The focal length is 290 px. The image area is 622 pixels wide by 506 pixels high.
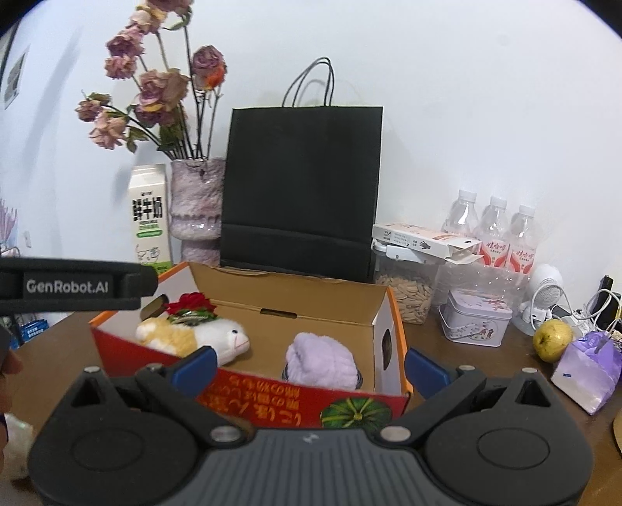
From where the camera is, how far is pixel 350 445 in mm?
53

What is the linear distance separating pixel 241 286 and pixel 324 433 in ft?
1.319

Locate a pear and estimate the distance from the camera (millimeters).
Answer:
[552,341], 312 millimeters

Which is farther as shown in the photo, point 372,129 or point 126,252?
point 126,252

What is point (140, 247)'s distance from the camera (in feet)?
1.526

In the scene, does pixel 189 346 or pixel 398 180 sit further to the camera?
pixel 398 180

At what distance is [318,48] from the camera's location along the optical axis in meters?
0.413

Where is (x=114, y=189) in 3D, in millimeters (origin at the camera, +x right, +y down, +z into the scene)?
(-556, -258, 645)

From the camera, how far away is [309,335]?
0.293m

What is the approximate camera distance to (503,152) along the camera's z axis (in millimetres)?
395

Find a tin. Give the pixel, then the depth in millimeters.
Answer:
[476, 323], 379 millimeters

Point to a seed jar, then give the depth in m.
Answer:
[404, 288], 0.428 m

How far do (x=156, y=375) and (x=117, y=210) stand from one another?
0.801 metres

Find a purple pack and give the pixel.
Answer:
[589, 370]

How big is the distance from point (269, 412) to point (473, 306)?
32.2 cm

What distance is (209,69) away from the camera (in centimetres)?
30.9

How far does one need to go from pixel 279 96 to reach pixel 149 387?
0.550 meters

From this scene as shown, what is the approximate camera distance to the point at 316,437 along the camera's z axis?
0.055 m

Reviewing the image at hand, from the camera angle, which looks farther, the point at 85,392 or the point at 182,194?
the point at 182,194

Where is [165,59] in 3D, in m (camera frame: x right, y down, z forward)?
(-0.355, -0.536, 0.476)

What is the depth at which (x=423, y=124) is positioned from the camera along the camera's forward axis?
1.388 ft

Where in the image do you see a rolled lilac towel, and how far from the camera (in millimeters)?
(321, 360), 246 millimeters
